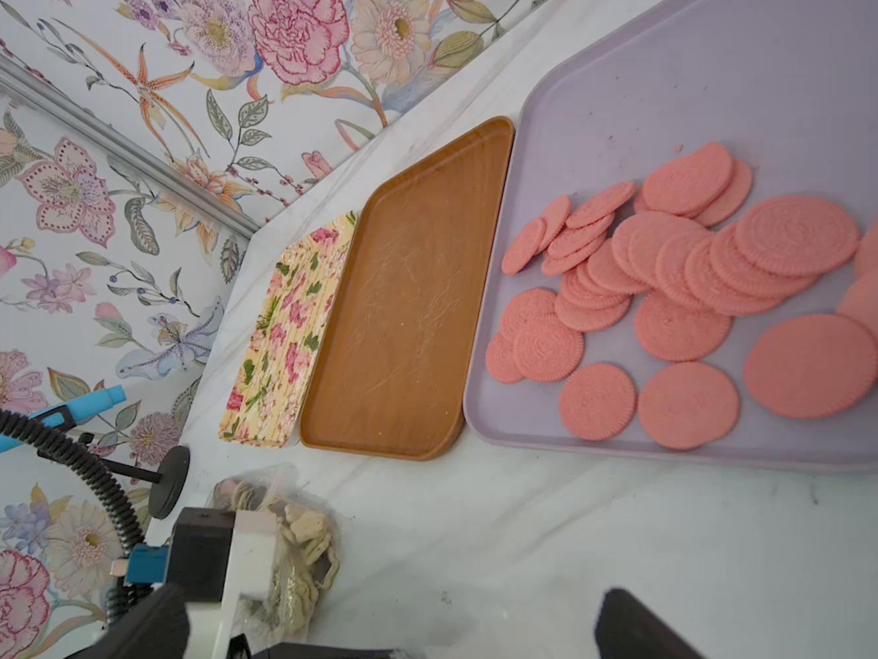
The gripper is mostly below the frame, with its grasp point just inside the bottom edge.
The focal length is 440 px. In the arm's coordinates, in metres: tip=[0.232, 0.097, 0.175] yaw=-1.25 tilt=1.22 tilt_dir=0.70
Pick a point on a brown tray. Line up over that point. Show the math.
Brown tray: pixel (390, 370)
Where the gripper would land: (665, 656)
Gap right in the image ≈ -0.165 m
Gap up in the image ≈ 0.214 m
Image right, in the arm's axes = (cos(yaw), sin(yaw)) = (cos(-1.25), sin(-1.25)) = (0.315, -0.949)
Image up, in the arm's axes = (-sin(yaw), cos(yaw)) = (0.949, 0.315)
Move = gap right * image right + gap up * image up = -0.165 * (0.315, -0.949) + 0.214 * (0.949, 0.315) = (0.151, 0.224) m
New position = tip + move = (0.232, 0.097) + (0.151, 0.224) = (0.383, 0.321) m
Length of the move = sqrt(0.151^2 + 0.224^2) = 0.270 m
Lined up before the move (within 0.02 m)? 0.270 >= 0.02, so no
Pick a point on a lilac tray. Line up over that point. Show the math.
Lilac tray: pixel (794, 77)
Where the gripper would land: (665, 656)
Gap right in the image ≈ 0.144 m
Gap up in the image ≈ 0.240 m
Image right, in the arm's axes = (cos(yaw), sin(yaw)) = (cos(-1.25), sin(-1.25)) = (0.315, -0.949)
Image up, in the arm's axes = (-sin(yaw), cos(yaw)) = (0.949, 0.315)
Move = gap right * image right + gap up * image up = 0.144 * (0.315, -0.949) + 0.240 * (0.949, 0.315) = (0.273, -0.061) m
New position = tip + move = (0.232, 0.097) + (0.273, -0.061) = (0.505, 0.036) m
Length of the move = sqrt(0.273^2 + (-0.061)^2) = 0.280 m
Lined up before the move (within 0.02 m)? 0.280 >= 0.02, so no
